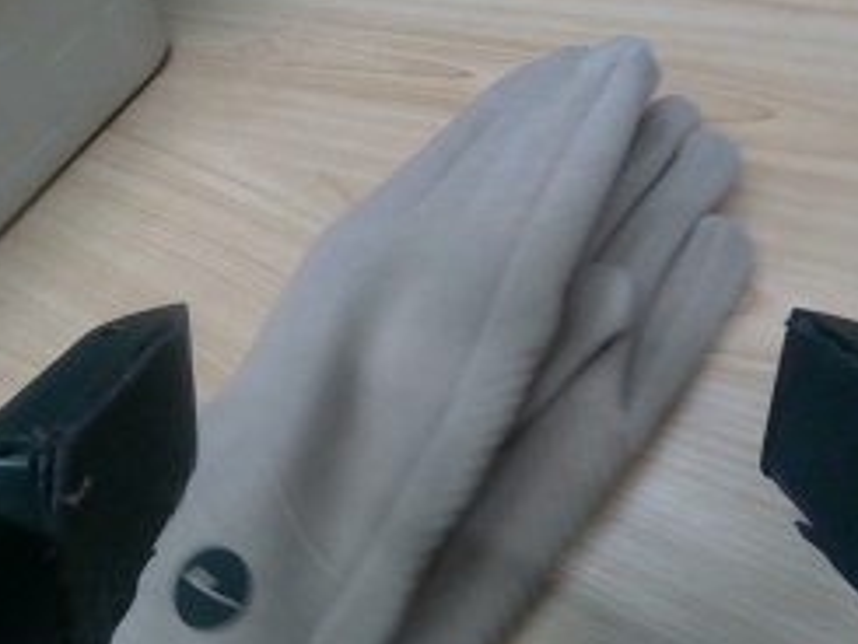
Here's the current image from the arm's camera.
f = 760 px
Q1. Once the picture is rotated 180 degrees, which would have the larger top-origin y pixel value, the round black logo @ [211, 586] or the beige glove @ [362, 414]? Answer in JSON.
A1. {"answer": "the beige glove"}

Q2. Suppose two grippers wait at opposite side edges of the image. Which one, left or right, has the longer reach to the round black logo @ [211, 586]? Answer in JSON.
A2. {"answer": "right"}

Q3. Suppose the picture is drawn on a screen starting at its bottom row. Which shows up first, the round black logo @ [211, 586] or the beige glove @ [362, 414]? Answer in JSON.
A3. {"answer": "the round black logo"}

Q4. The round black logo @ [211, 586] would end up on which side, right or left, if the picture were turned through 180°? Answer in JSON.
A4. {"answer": "right"}

